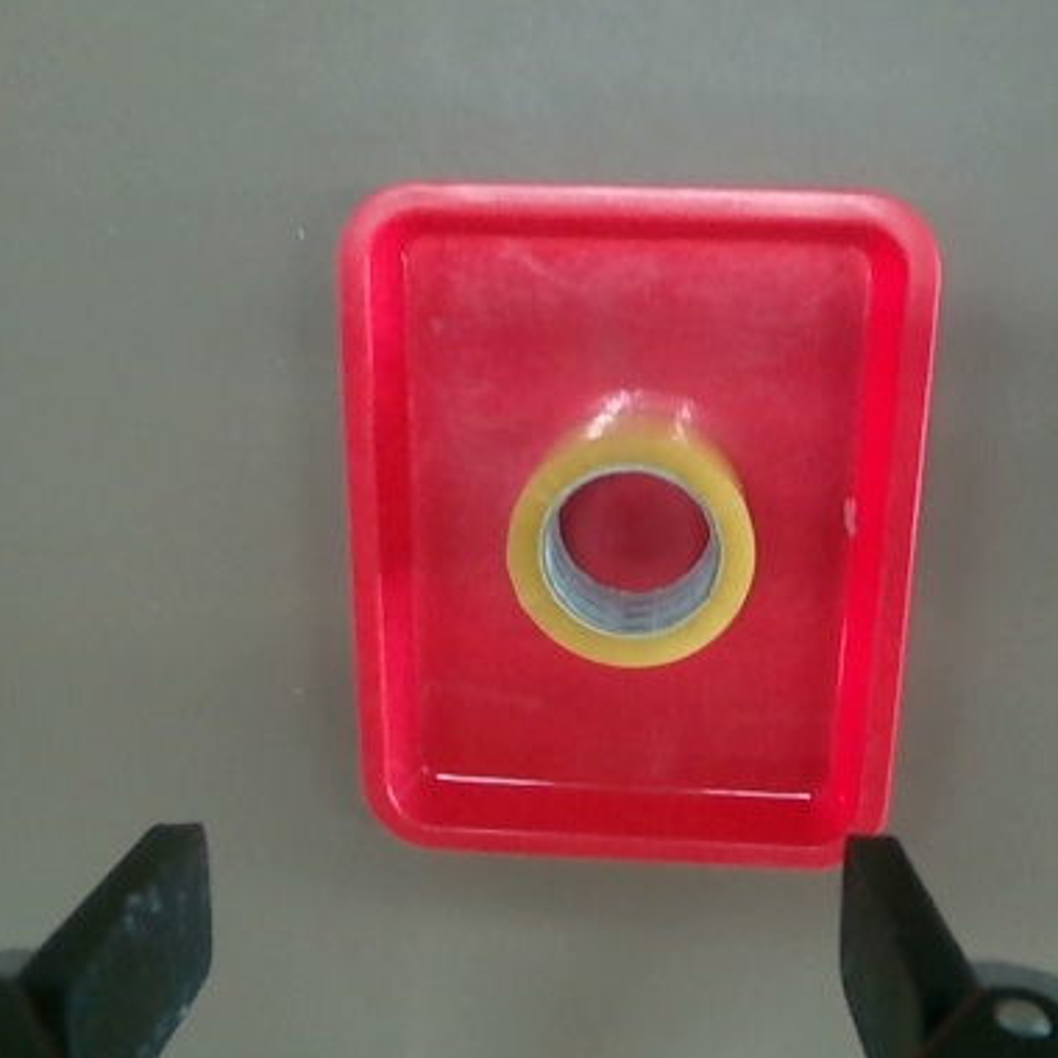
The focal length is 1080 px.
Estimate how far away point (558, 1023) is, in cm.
61.6
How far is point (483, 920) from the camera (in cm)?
60.1
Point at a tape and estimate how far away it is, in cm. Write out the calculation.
Location: (613, 627)
Opposite edges: (630, 413), (630, 666)
Apparent size = 666 − 413 = 253 px
Physical size ≈ 11.8 cm
Depth = focal length × physical size / apparent size = 1080 × 11.8 / 253 = 50.4 cm
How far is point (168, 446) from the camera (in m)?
0.540
